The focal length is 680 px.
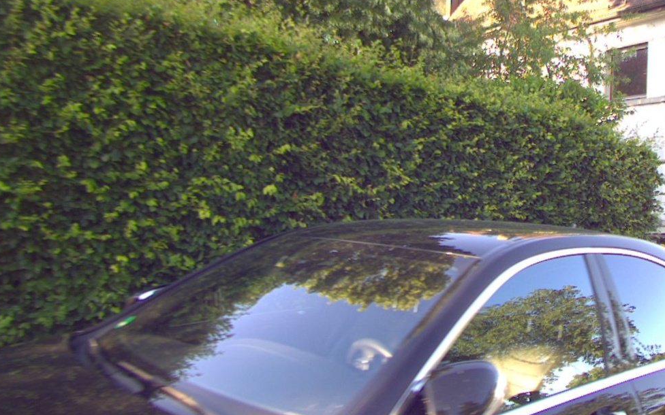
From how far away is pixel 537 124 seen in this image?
8.14 meters

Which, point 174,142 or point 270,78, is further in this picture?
point 270,78

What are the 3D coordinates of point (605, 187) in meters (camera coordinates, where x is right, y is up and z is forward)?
(3.66, 0.26, 8.74)

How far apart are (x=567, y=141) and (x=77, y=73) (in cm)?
585

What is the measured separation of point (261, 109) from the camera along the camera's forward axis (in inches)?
234

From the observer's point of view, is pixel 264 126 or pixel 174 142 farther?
pixel 264 126

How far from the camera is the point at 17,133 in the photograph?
15.4 ft

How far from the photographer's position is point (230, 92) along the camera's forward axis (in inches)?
219

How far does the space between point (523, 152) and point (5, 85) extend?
17.9 ft

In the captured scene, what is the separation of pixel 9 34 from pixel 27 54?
0.62ft

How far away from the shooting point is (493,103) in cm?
754

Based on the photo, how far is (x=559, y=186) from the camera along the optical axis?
829cm

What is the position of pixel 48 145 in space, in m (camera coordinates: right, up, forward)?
(-1.96, 0.41, 5.00)

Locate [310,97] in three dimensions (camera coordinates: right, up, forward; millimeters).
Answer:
(-183, 956, 6247)

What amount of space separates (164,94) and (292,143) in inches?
45.5

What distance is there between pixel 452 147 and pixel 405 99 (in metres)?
0.74

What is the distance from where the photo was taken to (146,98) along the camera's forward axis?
5.35 meters

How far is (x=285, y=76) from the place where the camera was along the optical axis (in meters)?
6.04

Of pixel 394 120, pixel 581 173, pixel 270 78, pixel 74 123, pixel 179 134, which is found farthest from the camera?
pixel 581 173

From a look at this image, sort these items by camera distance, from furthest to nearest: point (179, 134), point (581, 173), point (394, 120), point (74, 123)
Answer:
point (581, 173), point (394, 120), point (179, 134), point (74, 123)

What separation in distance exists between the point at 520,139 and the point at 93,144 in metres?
4.83

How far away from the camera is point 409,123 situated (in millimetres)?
7085

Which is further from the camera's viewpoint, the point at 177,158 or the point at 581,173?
the point at 581,173
